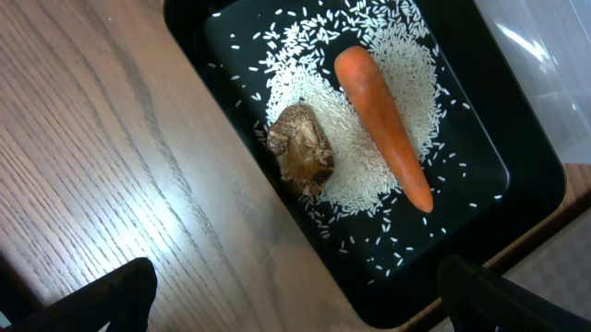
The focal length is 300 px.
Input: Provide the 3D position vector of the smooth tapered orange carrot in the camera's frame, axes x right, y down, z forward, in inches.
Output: [1.7, -2.5, 8.2]
